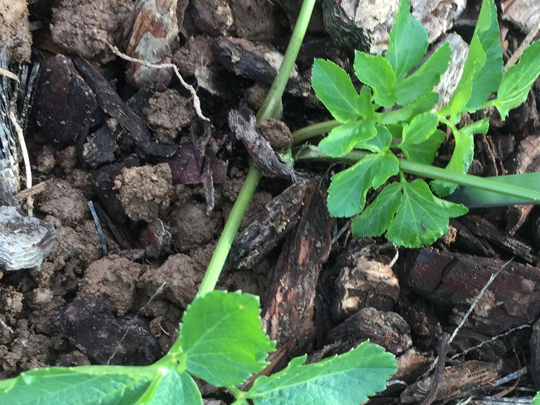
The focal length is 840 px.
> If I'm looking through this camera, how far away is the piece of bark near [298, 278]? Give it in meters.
0.320 m
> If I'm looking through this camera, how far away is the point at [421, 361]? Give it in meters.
0.329 m
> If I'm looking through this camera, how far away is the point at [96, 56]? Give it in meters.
0.323 m
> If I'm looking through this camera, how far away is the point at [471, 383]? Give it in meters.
0.332 m
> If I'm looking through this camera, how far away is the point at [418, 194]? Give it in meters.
0.309 m
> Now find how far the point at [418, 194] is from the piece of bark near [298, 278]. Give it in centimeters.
5.6 cm
